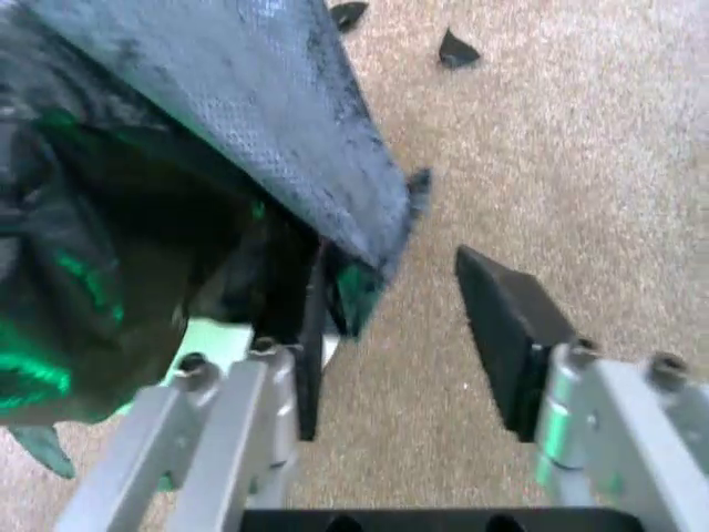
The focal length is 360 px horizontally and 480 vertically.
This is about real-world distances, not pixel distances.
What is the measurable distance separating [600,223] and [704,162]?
0.091 meters

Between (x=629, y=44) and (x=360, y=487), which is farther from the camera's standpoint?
(x=629, y=44)

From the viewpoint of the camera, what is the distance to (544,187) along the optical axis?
32.3cm

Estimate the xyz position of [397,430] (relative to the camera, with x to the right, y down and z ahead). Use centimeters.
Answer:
(3.7, 9.7, 28.8)

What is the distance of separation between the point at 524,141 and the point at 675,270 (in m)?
0.142

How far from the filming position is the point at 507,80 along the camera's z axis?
1.199 feet

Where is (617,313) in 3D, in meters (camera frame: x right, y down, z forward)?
(0.209, 0.026, 0.279)

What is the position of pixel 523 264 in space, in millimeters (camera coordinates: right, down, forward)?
(148, -2, 307)

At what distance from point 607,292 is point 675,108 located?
15.1cm

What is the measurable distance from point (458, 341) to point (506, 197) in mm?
112

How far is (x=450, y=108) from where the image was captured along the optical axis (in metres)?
0.372

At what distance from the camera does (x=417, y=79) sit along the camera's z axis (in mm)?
393

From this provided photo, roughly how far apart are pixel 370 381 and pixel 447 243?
116 millimetres

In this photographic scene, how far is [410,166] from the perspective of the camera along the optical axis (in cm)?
36.1

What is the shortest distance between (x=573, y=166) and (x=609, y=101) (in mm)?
64

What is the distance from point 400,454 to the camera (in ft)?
0.925

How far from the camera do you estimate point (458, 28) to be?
40.1 cm

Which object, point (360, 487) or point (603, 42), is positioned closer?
point (360, 487)

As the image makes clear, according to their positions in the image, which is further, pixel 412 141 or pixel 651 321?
pixel 412 141

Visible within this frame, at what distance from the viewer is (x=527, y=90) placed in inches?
14.03

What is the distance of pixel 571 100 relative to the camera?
13.50 inches
